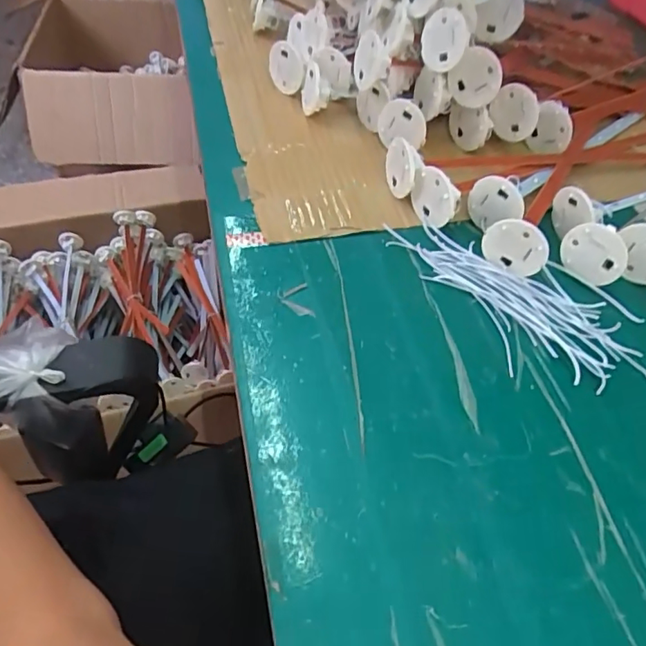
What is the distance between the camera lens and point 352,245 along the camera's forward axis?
13.99 inches

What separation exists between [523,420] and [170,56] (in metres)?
1.356

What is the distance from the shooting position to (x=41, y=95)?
44.26 inches

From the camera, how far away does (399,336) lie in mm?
308

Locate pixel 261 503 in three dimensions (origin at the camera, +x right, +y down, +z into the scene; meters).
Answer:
(-0.028, 0.083, 0.249)

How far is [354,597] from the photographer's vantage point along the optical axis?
8.90 inches

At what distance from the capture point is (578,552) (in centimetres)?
24.2

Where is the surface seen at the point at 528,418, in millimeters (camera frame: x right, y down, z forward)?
(107, 50, 282)

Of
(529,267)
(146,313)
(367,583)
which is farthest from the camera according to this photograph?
(146,313)

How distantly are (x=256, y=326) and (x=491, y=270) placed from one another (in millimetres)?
149

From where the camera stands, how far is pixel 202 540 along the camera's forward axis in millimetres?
469

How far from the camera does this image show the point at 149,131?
1159mm

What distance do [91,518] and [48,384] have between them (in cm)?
11.7

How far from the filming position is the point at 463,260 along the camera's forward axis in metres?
0.340

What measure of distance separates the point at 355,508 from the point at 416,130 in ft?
0.887

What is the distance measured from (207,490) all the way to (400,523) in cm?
27.2

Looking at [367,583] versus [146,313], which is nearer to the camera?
[367,583]

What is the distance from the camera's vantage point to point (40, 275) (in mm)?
890

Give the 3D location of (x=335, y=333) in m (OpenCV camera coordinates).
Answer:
(0.007, 0.006, 0.305)

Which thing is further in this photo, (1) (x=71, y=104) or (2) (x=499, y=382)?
(1) (x=71, y=104)

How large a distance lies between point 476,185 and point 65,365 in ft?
1.143

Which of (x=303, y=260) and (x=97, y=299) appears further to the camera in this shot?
(x=97, y=299)

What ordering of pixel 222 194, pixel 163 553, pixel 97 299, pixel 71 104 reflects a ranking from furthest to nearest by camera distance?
pixel 71 104, pixel 97 299, pixel 163 553, pixel 222 194
